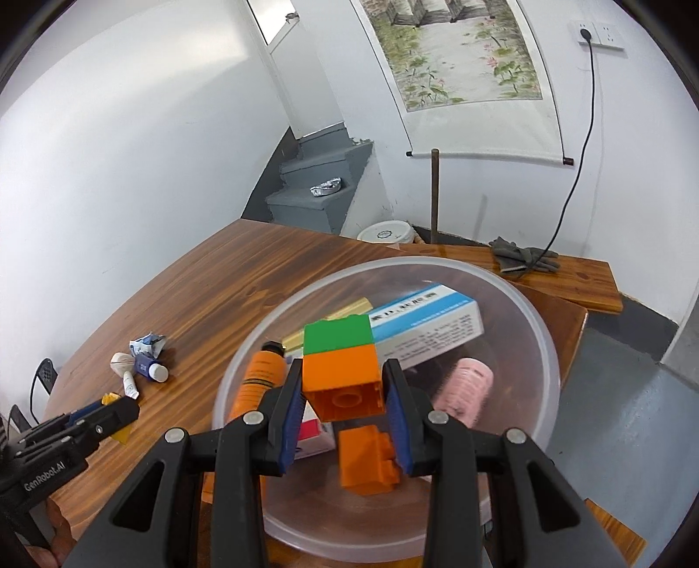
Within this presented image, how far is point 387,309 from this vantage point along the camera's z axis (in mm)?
184

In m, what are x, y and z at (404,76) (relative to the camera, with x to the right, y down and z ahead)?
(0.259, -0.956, 0.840)

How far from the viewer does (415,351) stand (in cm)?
14.8

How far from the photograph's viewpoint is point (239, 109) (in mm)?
1554

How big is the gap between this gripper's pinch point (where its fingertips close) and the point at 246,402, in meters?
0.063

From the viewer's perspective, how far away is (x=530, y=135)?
0.627 m

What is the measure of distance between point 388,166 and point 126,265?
1.877 metres

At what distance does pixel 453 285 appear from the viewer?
0.661 ft

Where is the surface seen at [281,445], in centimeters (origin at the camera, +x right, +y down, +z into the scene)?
(-1.9, 4.4, 7.0)

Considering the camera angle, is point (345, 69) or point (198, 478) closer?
point (198, 478)

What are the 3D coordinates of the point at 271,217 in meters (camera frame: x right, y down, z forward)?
(-0.585, -0.651, 2.035)

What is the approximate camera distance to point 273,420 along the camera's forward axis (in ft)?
0.253

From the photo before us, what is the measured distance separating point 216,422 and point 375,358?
125mm

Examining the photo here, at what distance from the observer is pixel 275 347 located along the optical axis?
7.01 inches

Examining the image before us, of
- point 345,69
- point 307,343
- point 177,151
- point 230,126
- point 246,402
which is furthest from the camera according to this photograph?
point 230,126

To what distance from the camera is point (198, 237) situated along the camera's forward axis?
1.743m

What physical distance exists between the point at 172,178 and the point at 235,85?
87.3cm

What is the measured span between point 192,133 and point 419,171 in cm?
159.1

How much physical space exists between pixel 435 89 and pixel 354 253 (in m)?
0.966

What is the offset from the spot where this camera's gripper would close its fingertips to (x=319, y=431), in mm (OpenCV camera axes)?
(-15, 38, 9)

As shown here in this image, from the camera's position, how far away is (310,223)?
1540mm

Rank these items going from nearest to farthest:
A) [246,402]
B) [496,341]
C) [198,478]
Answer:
[198,478], [246,402], [496,341]

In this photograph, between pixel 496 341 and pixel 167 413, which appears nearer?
pixel 496 341

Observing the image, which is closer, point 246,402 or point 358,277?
point 246,402

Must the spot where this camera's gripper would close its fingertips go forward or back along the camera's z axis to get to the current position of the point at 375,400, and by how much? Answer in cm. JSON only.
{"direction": "back", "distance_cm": 1.8}

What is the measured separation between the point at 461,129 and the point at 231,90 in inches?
67.64

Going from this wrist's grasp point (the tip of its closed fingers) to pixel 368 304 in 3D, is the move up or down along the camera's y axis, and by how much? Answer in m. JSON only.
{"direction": "up", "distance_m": 0.031}
